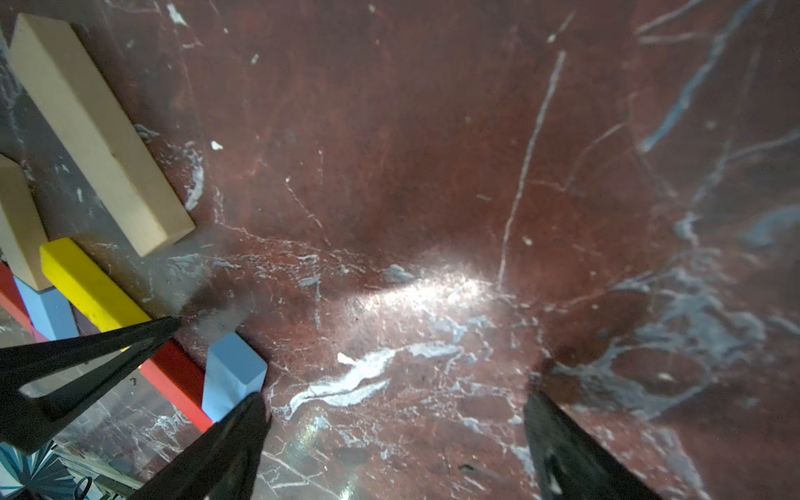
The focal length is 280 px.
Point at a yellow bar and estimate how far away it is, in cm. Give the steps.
Location: (96, 296)
Edge pixels: (73, 305), (104, 273)
Size in the image = sqrt((104 - 73)**2 + (305 - 273)**2) = 45 px
Actual size ~ 2.9 cm
Distance from the camera = focal length * actual size / size in the image = 280 * 2.9 / 45 = 18.0 cm
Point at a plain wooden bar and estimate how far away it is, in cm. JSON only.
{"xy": [62, 80], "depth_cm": 11.0}
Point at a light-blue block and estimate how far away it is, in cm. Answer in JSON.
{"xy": [234, 365], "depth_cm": 14.7}
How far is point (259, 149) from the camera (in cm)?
10.5
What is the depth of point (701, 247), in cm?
6.8
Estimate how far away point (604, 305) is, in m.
0.081
